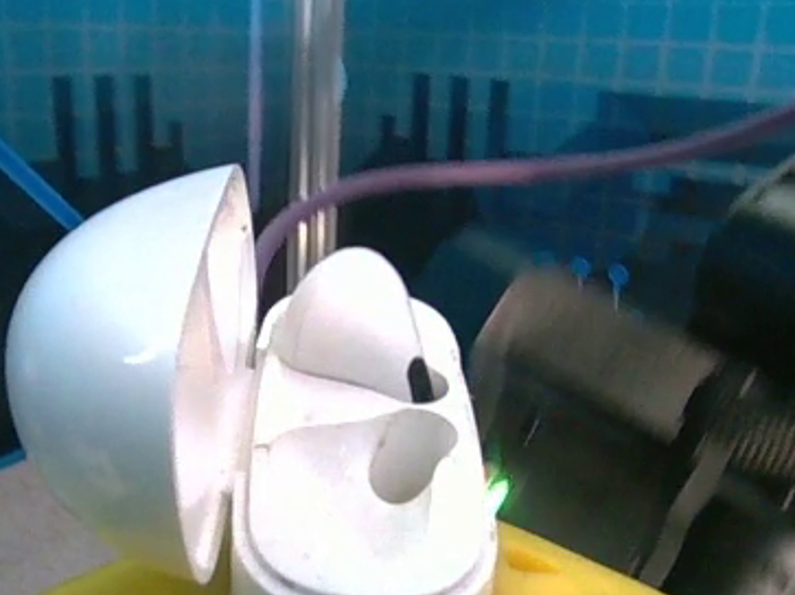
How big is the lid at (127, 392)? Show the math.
Real size ≈ 2.8 cm
Edge pixels: (117, 547), (140, 193)
Size in the image = √((140 − 117)² + (547 − 193)²) = 355 px
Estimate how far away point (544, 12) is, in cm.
78.7
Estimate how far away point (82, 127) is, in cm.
71.8
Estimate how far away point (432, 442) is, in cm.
7.0
